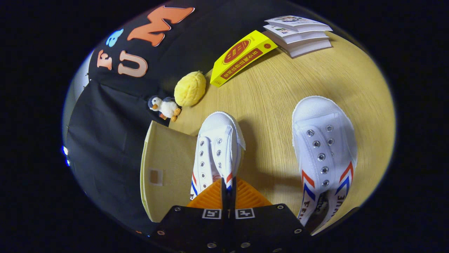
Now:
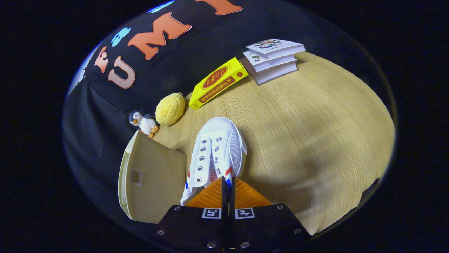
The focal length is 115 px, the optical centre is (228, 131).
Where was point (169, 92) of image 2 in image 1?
[188, 71]
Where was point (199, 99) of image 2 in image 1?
[221, 76]
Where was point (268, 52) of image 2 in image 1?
[296, 25]
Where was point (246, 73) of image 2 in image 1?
[275, 45]
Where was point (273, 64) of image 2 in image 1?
[305, 37]
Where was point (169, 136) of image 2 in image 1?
[192, 118]
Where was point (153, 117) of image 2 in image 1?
[173, 100]
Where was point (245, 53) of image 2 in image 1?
[265, 27]
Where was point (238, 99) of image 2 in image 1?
[270, 75]
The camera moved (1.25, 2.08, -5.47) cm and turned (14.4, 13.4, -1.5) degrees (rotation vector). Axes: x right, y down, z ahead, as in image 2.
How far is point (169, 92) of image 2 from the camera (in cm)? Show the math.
Same point in image 1: (188, 71)
Lens distortion: too large to triangulate
Depth by eye ≈ 71.7 cm
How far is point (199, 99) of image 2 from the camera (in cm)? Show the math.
Same point in image 1: (221, 76)
Lens distortion: too large to triangulate
Depth by eye ≈ 42.7 cm
